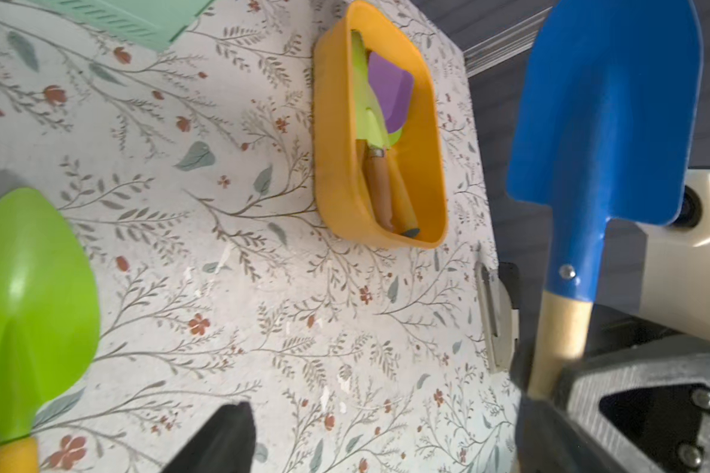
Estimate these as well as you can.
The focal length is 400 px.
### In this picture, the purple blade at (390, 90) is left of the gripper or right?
Pretty sure it's right.

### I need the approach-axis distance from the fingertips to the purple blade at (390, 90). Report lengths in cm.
I'd say 42.8 cm.

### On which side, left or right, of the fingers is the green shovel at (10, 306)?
Left, judging by the image.

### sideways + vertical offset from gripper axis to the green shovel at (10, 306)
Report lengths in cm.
You'd move 18.4 cm to the left and 4.9 cm down.

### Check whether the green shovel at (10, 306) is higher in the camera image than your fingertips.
Yes.

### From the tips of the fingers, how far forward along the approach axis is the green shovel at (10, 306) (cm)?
Roughly 9.3 cm.

